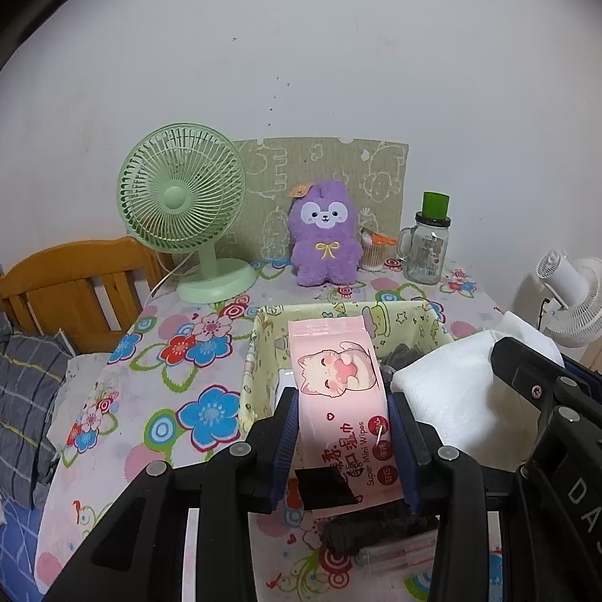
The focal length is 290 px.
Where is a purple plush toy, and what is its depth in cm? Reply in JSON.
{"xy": [323, 234], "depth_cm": 51.4}
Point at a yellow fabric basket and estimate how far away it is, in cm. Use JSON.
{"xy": [260, 352], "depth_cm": 26.5}
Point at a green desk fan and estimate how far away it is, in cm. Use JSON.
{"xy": [182, 209], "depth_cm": 34.6}
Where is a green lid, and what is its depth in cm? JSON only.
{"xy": [435, 206], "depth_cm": 48.6}
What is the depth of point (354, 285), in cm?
55.5
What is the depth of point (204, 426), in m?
0.28
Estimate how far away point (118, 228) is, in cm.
52.2
